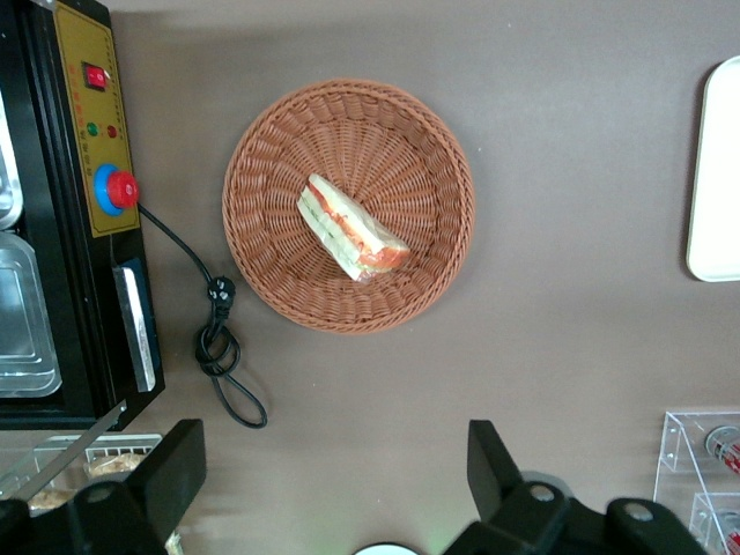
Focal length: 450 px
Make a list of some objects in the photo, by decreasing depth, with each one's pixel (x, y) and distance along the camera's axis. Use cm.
clear plastic container: [74, 478]; 69.4 cm
clear plastic container: [702, 490]; 65.5 cm
packaged bread: [127, 461]; 64.7 cm
wrapped sandwich: [121, 465]; 64.7 cm
packaged bread: [46, 500]; 61.2 cm
white rectangular tray: [713, 239]; 56.6 cm
brown wicker basket: [376, 141]; 53.6 cm
clear plastic container: [29, 368]; 52.8 cm
black toaster oven: [79, 340]; 46.3 cm
wrapped sandwich: [362, 246]; 46.2 cm
clear plastic container: [10, 197]; 45.4 cm

